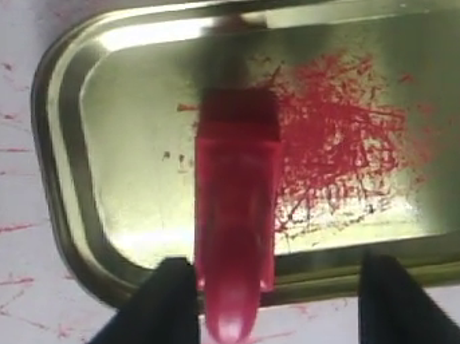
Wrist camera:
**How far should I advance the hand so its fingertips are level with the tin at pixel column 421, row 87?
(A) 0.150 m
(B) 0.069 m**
B

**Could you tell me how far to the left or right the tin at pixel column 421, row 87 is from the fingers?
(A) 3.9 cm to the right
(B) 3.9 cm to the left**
A

